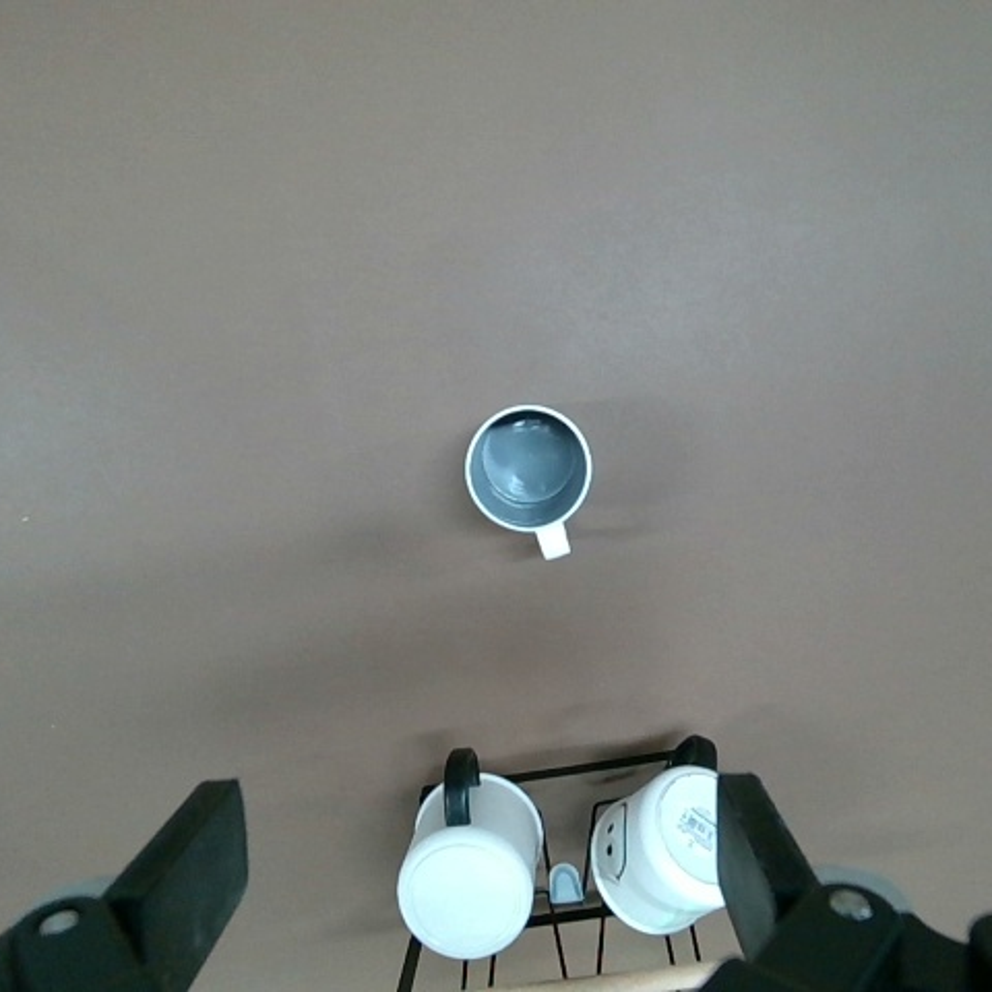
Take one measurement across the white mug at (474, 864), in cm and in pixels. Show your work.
Real size: about 8.3 cm
Edge pixels: (412, 845), (535, 883)
Size in the image = sqrt((535 - 412)^2 + (883 - 845)^2) = 129 px
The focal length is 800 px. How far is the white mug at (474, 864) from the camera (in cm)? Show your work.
Distance from the camera = focal length * real size / size in the image = 800 * 8.3 / 129 = 51.5 cm
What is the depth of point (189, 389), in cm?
61.7
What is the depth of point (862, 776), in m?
0.651
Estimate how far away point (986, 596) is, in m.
0.628
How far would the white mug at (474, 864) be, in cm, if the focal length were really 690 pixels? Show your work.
Distance from the camera = focal length * real size / size in the image = 690 * 8.3 / 129 = 44.4 cm
